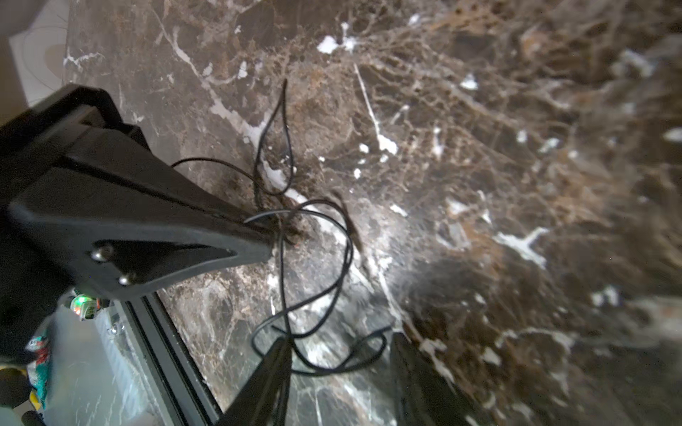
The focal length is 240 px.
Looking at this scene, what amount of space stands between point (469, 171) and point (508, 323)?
4.8cm

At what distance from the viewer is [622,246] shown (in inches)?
2.52

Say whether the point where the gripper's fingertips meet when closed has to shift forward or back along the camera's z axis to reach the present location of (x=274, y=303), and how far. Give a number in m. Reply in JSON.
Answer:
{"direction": "forward", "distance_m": 0.039}

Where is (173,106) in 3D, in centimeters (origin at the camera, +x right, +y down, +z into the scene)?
(-13.4, -7.8, 19.0)

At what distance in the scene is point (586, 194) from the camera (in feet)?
0.221

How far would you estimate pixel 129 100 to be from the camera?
236 millimetres

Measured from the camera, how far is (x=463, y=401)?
0.084m

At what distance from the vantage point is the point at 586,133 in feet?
0.221

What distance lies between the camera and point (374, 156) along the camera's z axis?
0.101m

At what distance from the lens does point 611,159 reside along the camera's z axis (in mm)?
65

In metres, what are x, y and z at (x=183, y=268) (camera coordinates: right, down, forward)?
(-0.076, 0.026, 0.115)

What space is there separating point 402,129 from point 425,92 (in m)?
0.015

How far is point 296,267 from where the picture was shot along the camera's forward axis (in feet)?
0.409

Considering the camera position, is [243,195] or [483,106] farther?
[243,195]

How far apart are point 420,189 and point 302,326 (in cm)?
8.6

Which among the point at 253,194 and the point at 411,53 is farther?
the point at 253,194

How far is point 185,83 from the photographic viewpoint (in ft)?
0.592

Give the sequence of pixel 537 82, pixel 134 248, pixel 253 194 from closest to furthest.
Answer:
pixel 537 82
pixel 134 248
pixel 253 194

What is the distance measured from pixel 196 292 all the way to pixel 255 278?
0.068m

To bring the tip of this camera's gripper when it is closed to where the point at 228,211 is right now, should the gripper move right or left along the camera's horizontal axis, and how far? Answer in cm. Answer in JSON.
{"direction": "left", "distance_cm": 4.9}

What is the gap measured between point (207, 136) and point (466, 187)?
6.48 inches

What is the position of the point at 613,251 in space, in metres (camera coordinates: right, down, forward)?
(0.074, 0.010, 0.065)

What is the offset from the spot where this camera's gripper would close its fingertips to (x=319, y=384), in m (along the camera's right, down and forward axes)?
(-0.009, 0.030, 0.023)

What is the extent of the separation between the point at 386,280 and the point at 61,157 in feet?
0.422

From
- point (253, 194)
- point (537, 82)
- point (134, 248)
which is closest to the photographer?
point (537, 82)

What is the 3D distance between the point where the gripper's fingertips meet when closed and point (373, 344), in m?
0.017

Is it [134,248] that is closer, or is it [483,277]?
[483,277]
